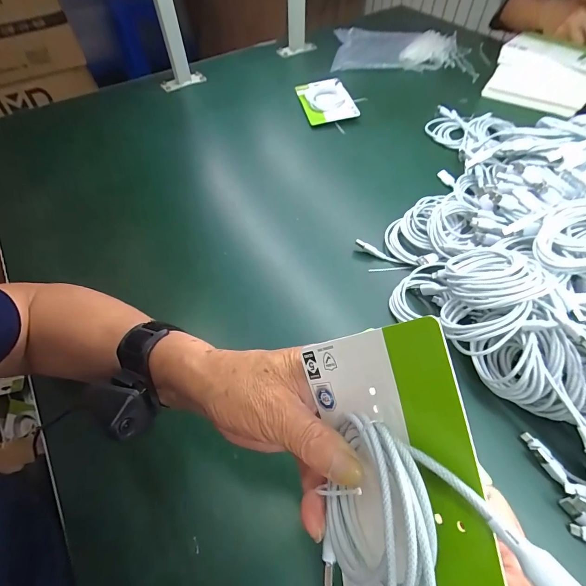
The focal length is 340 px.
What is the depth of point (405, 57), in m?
0.783
